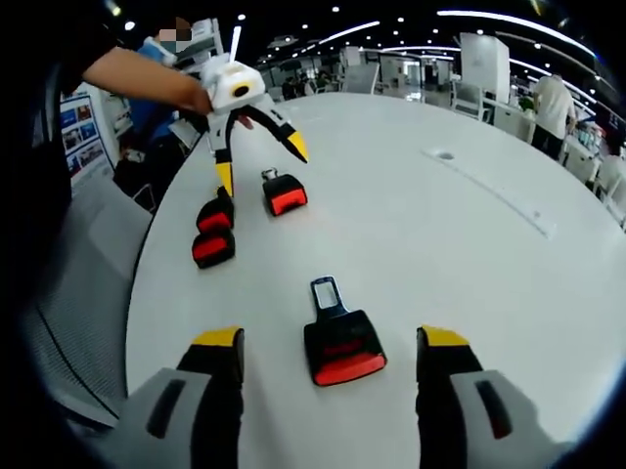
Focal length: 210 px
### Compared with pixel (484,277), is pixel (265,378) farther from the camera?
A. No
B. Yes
A

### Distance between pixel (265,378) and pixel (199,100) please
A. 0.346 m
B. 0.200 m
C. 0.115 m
A

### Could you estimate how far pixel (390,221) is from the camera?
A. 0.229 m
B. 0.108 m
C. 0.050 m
A

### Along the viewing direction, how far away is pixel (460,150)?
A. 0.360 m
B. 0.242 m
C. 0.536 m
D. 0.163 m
A

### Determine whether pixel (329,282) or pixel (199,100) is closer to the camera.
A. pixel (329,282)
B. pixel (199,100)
A

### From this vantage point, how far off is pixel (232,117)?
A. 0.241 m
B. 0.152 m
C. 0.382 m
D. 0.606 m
A

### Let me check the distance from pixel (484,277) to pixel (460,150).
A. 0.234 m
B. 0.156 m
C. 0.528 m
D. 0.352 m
D

